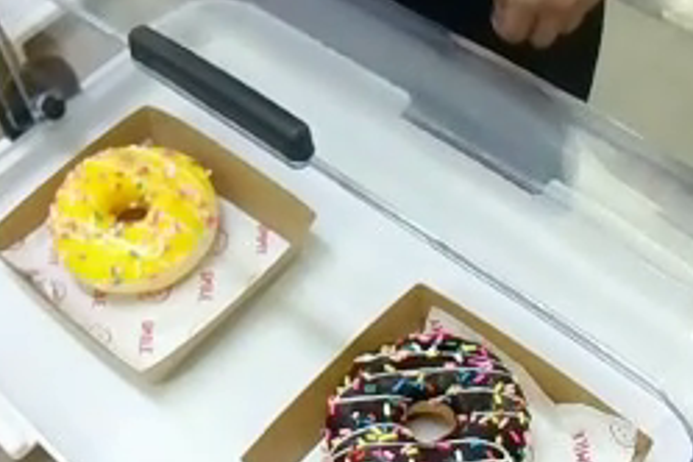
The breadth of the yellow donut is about 3.7 inches.
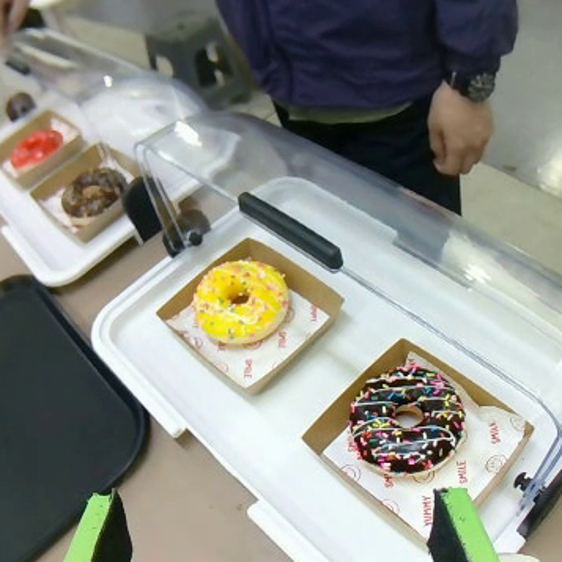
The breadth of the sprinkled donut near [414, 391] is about 3.6 inches.
